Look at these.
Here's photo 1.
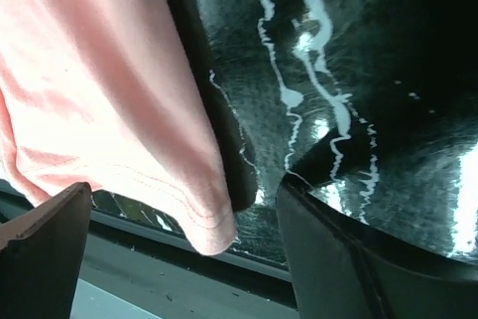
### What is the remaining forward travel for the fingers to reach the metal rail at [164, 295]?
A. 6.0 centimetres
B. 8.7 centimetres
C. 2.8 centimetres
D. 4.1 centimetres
C. 2.8 centimetres

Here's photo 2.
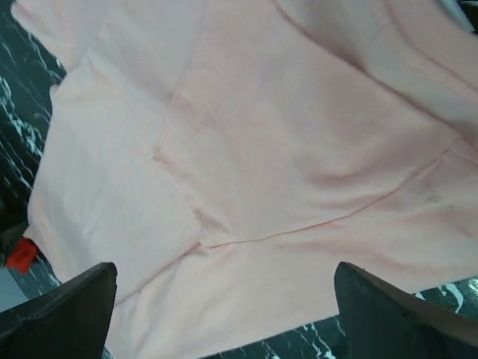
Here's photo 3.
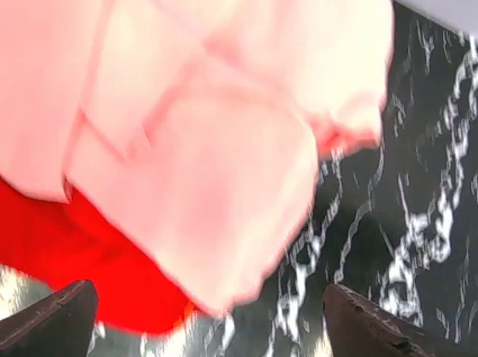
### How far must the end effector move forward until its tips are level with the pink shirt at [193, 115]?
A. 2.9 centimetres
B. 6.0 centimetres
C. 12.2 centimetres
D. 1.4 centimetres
C. 12.2 centimetres

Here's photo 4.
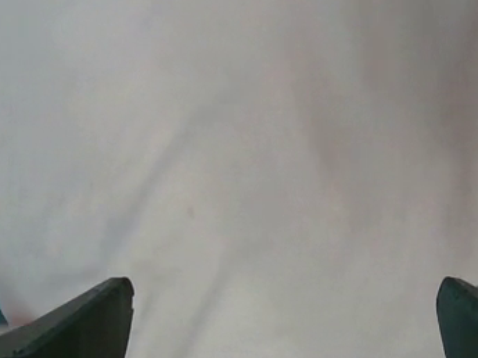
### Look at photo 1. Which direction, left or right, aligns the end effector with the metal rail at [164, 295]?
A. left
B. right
A. left

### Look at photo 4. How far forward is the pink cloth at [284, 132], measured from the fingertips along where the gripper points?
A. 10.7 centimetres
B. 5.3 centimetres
A. 10.7 centimetres

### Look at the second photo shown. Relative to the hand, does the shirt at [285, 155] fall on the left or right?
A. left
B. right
B. right

